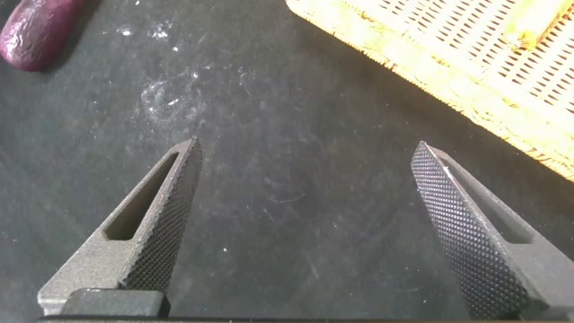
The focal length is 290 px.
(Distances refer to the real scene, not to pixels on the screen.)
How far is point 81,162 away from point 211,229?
0.17 metres

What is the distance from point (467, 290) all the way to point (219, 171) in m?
0.23

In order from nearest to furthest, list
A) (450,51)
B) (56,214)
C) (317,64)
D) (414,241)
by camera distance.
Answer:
1. (450,51)
2. (414,241)
3. (317,64)
4. (56,214)

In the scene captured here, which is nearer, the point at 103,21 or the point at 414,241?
the point at 414,241

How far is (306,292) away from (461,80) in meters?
0.21

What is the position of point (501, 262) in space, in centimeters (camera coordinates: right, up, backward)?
(5.4, -2.4, -7.2)

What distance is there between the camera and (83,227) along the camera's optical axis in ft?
1.02

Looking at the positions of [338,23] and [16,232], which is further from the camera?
[16,232]

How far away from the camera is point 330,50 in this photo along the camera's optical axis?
275 mm

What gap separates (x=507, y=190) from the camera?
0.767ft

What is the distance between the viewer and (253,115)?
0.933ft

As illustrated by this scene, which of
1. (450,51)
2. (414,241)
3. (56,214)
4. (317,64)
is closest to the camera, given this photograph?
(450,51)

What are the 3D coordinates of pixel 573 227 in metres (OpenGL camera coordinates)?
(0.222, -0.048, -0.222)

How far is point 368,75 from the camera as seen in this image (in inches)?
10.44

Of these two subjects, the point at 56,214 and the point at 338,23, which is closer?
the point at 338,23

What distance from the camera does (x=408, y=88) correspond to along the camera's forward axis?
25.7 cm

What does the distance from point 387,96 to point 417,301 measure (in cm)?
17.6

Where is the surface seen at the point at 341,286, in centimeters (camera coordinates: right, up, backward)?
(4.9, -10.7, -25.4)

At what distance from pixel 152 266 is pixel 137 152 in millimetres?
256

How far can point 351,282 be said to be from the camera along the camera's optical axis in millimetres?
252

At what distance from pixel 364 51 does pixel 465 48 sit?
3.25 inches

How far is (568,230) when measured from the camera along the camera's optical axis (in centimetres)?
22.3

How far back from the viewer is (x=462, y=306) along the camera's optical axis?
233 mm
